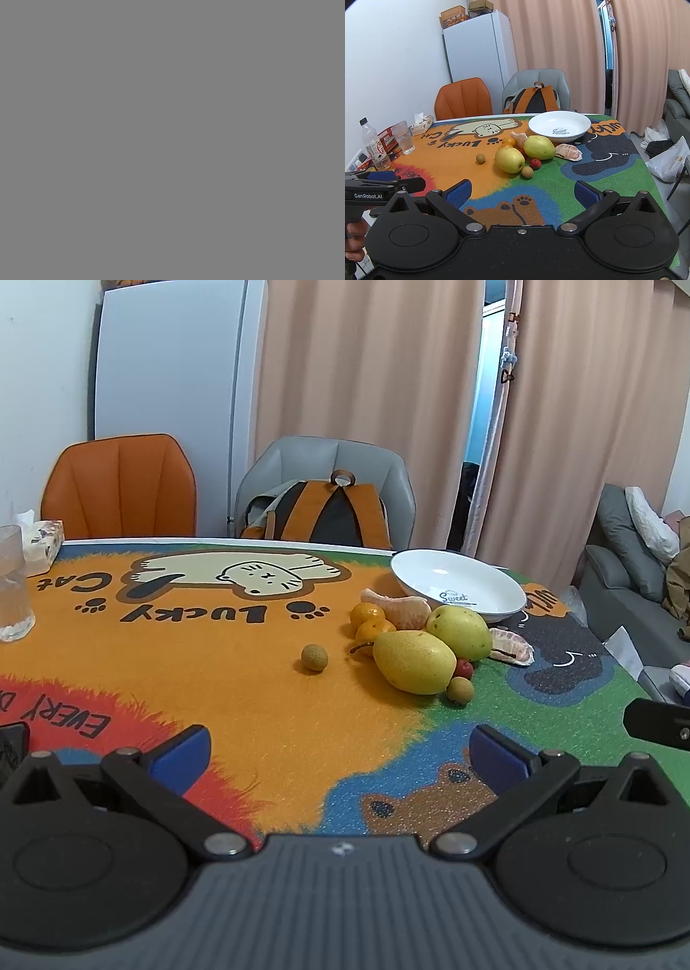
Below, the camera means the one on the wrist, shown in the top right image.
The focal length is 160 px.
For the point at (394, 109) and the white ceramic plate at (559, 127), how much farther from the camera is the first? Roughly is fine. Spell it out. twenty-two centimetres
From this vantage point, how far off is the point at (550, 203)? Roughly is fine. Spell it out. thirty centimetres
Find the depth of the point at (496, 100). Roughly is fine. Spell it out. one hundred thirty-five centimetres
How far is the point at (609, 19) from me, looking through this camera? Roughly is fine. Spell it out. one hundred eight centimetres
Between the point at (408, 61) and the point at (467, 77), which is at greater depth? the point at (467, 77)
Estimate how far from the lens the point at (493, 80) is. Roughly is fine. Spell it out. one hundred twenty-eight centimetres
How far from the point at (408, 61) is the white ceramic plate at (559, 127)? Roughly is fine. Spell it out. one hundred twelve centimetres
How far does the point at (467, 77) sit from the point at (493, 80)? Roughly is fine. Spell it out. twenty-five centimetres
